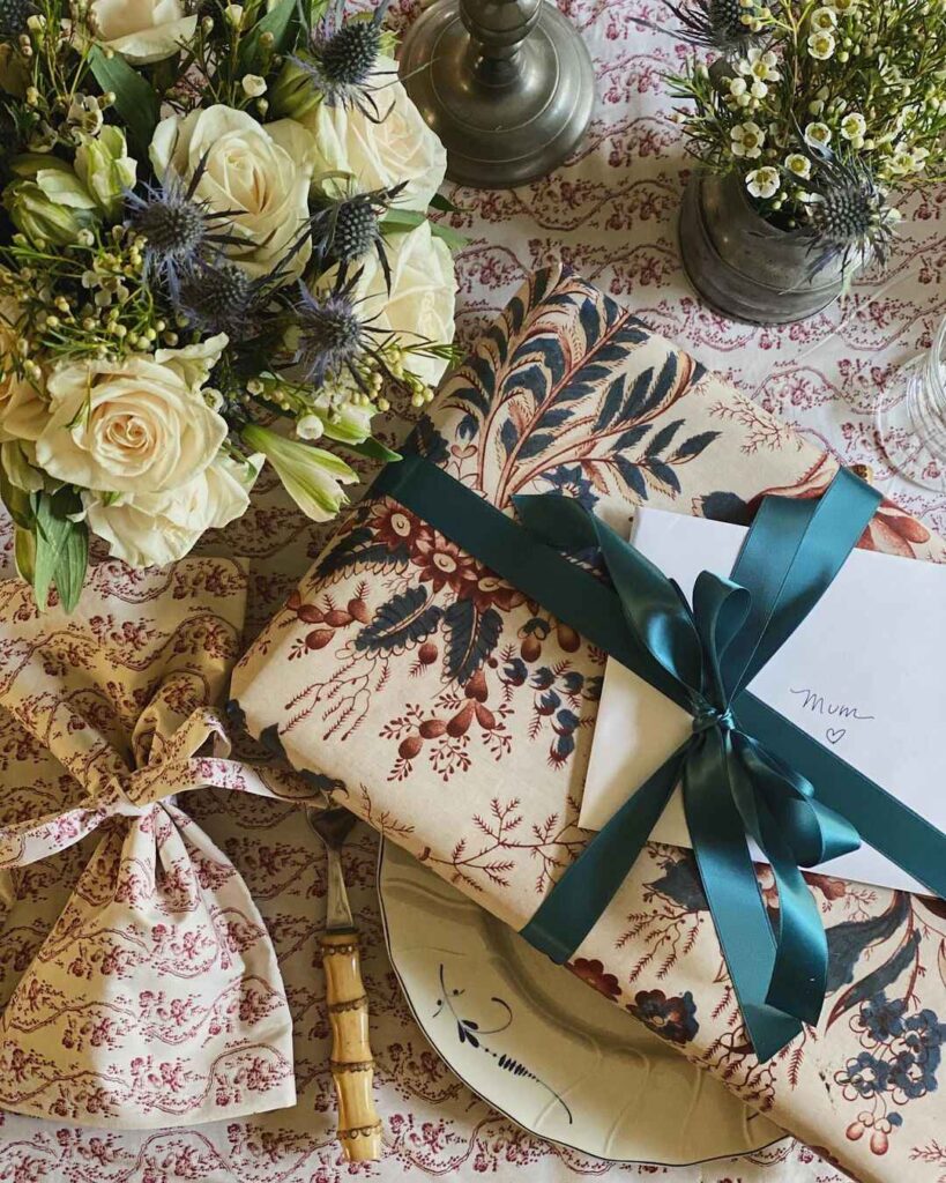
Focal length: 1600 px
Is the gap between the camera and the cream rose at pixel (133, 422) smaller than 800 mm? Return a boolean.
true

Could you estimate how far the ceramic plate at pixel (549, 1034) is from the camera?
about 830 mm

Is distance camera to the bamboo handle utensil at pixel (347, 1001) smaller than 2000 mm? Return a boolean.
true

